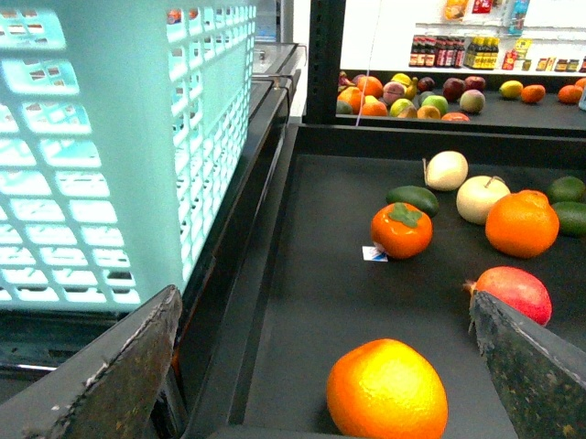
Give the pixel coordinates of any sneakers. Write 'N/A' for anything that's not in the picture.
N/A
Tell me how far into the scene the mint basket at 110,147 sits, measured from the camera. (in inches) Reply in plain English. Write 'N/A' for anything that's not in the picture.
About 6.1 in.
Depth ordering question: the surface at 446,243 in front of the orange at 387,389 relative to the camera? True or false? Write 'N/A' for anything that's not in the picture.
false
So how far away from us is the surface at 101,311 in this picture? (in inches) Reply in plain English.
Maybe 8.5 in.
